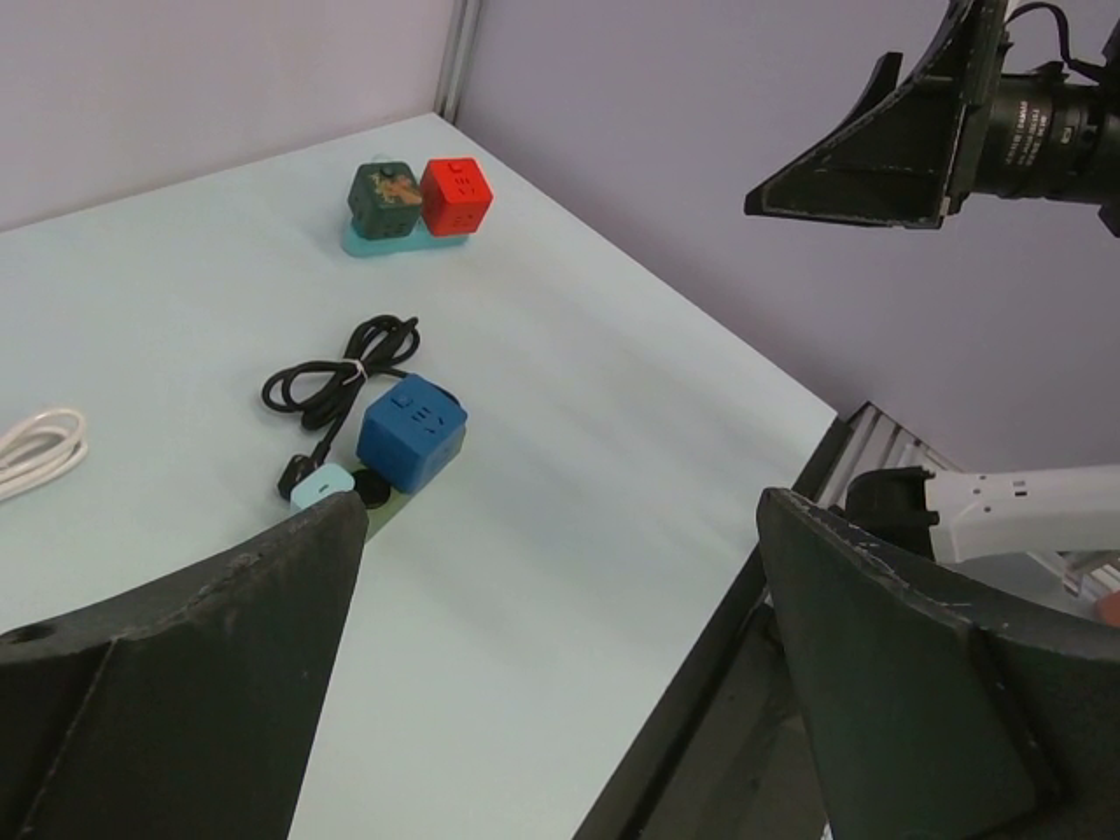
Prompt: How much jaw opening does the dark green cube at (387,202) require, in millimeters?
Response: ~77 millimeters

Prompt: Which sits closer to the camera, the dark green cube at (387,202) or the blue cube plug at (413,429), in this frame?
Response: the blue cube plug

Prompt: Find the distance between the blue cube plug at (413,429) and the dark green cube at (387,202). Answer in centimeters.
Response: ~28.2 centimeters

